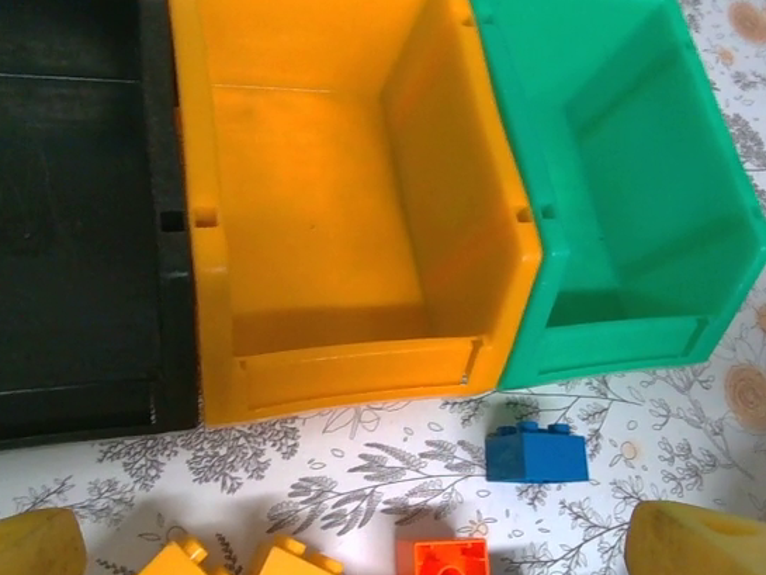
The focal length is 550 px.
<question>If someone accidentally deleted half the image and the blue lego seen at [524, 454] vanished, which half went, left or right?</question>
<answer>right</answer>
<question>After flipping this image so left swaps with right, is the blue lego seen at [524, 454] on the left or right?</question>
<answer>left</answer>
